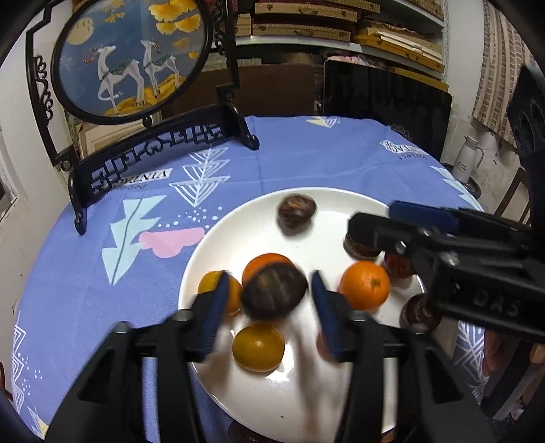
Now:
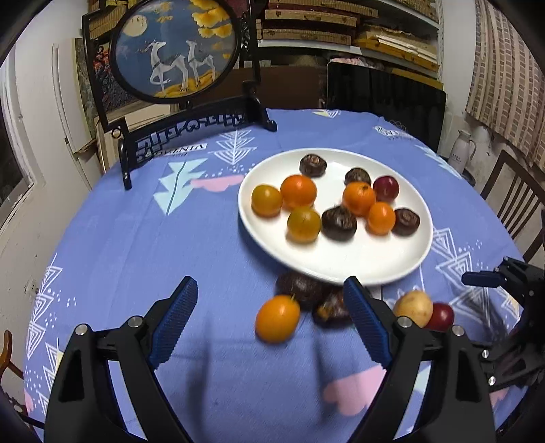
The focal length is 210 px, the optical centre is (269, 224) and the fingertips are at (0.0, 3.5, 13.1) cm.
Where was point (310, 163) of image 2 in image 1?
[294, 211]
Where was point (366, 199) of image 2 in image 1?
[375, 299]
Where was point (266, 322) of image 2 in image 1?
out of view
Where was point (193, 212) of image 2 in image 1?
[138, 287]
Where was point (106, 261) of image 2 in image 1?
[58, 335]
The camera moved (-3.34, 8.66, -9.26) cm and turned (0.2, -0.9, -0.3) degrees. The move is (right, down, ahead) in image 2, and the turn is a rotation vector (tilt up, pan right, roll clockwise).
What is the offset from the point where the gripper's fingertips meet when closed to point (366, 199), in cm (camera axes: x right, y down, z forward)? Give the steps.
Same point in image 1: (375, 299)
Lens distortion: too large to triangulate
Estimated depth ≈ 23.6 cm
Right of the camera ≈ 11.7 cm
Down from the camera ≈ -3.0 cm
From the fingertips = (right, down, depth) − fingertips = (11.7, -3.0, 23.6) − (0.0, 3.5, 13.1) = (11.7, -6.5, 10.5) cm
If I closed now, would that point be between the fingertips? no
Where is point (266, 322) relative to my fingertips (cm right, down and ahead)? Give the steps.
Same point in image 1: out of view, so can't triangulate
Estimated depth ≈ 14.7 cm
Right of the camera ≈ -0.3 cm
Down from the camera ≈ 7.5 cm
From the fingertips = (right, down, depth) − fingertips = (-0.3, 7.5, 14.7) − (0.0, 3.5, 13.1) = (-0.3, 4.0, 1.6) cm
If I closed now, would that point be between the fingertips? no
